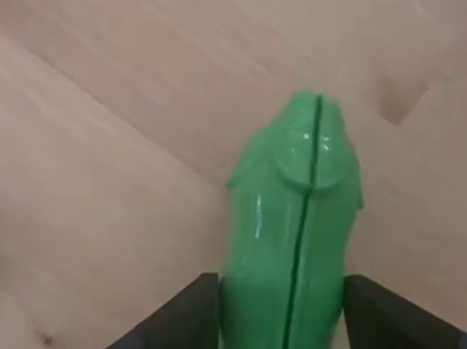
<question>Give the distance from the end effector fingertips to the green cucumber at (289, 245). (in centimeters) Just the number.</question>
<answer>1.2</answer>
